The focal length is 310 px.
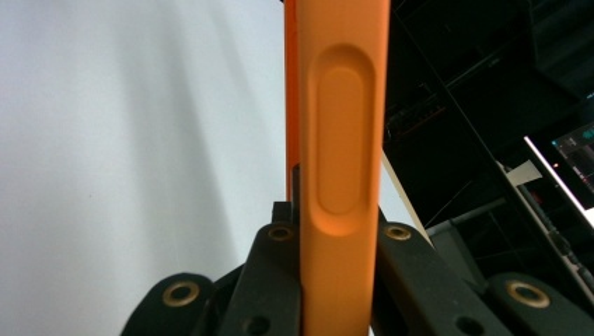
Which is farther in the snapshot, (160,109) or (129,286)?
(160,109)

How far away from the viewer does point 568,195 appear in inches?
51.18

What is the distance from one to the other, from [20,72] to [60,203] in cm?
7.9

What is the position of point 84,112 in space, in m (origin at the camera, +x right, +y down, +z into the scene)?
(-0.122, -0.032, 0.174)

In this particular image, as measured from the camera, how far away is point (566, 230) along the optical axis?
1458 millimetres

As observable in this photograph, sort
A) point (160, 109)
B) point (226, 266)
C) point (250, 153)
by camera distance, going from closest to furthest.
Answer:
point (226, 266)
point (160, 109)
point (250, 153)

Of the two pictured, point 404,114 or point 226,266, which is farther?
point 404,114

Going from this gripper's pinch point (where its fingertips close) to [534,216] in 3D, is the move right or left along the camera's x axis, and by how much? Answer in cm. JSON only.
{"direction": "right", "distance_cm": 75.0}

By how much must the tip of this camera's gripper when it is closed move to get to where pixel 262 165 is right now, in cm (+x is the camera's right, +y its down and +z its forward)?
(-3.8, -0.8, 15.4)

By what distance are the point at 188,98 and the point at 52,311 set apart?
0.549 feet

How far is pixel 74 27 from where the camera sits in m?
0.201

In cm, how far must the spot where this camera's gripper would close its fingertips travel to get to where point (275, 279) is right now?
5.7

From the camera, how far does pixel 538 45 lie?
175.4 cm

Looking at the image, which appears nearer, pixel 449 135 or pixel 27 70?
pixel 27 70

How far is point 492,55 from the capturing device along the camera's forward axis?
168.9 cm

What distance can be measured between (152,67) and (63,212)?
0.134 m

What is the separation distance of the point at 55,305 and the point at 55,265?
0.016 meters

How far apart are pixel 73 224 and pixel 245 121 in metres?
0.169

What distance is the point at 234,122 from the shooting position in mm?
271

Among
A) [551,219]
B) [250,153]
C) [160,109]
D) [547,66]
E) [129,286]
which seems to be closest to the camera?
[129,286]

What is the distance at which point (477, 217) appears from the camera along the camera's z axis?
1.517 meters

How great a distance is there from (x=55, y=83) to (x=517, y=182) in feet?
4.561

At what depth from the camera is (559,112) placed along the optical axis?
1.401 m

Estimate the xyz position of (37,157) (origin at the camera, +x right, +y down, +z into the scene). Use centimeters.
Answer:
(-12.4, -0.5, 14.5)

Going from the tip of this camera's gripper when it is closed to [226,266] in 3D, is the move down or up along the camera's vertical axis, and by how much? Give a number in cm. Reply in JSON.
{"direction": "down", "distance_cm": 5.5}

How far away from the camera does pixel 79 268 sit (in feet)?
0.437

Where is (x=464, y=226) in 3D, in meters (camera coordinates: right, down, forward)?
(0.889, 0.310, 1.601)
